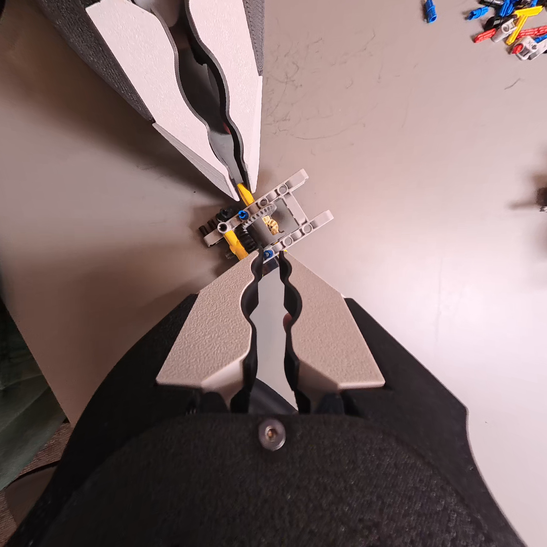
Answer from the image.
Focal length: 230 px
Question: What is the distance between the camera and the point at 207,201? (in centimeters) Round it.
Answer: 18

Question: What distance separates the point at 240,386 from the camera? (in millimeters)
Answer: 73

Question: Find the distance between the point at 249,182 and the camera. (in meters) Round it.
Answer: 0.16

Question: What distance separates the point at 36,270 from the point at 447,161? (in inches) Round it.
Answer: 13

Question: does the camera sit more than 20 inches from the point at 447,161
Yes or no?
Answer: no

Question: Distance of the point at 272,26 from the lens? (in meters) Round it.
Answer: 0.17

